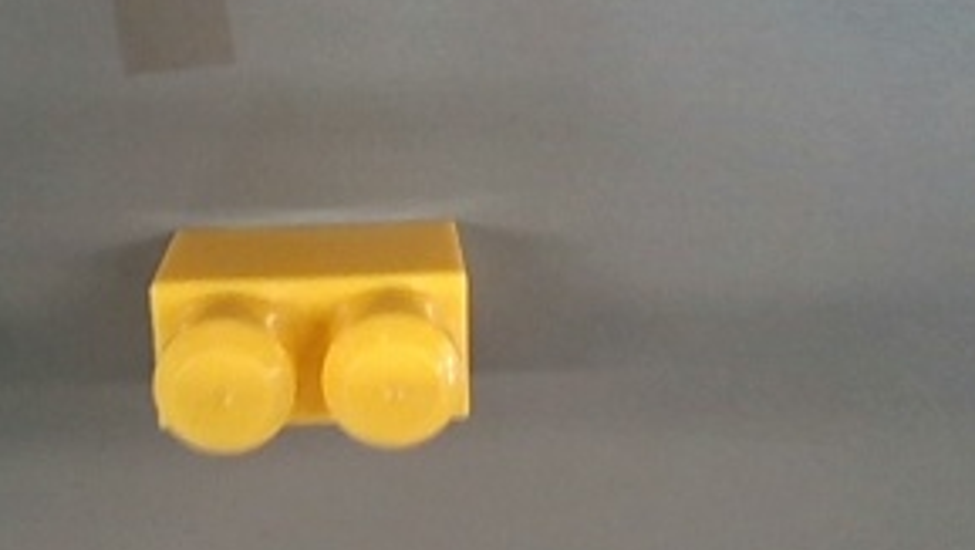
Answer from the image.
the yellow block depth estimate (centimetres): 26
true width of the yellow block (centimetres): 6
